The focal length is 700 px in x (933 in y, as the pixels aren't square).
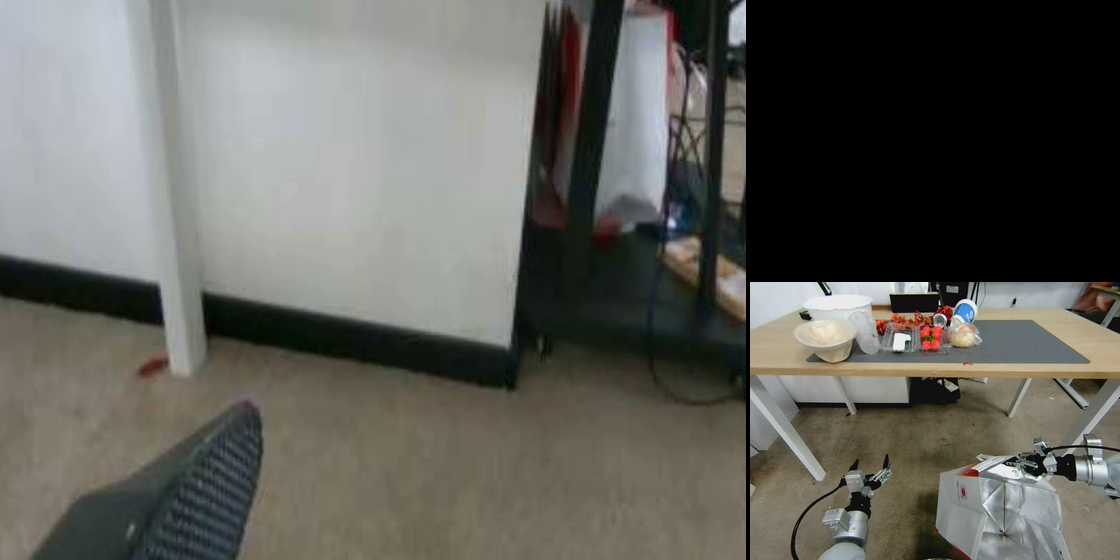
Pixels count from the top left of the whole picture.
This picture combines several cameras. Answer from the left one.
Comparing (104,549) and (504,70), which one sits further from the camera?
(504,70)

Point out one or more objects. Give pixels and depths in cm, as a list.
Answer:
- black cart [642, 303]: 98.1 cm

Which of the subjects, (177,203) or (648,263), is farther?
(648,263)

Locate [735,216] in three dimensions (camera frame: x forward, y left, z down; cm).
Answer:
(128.6, -71.5, -9.5)

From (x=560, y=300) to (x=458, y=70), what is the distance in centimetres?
30.8

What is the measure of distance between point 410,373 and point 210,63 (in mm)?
389

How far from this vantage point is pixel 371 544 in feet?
2.390

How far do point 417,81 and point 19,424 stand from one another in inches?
21.79

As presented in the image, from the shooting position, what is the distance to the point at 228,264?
0.983 meters

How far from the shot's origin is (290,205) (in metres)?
0.933

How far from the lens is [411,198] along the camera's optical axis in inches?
35.08

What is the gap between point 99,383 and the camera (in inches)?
36.69

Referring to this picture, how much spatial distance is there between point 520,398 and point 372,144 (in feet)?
1.053

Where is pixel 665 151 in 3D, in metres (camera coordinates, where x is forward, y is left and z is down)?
(1.029, -0.453, -0.149)

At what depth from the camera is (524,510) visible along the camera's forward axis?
0.769 m

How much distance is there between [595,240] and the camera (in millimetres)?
1117

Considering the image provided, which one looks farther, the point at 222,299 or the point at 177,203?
the point at 222,299

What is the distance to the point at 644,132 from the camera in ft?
3.328
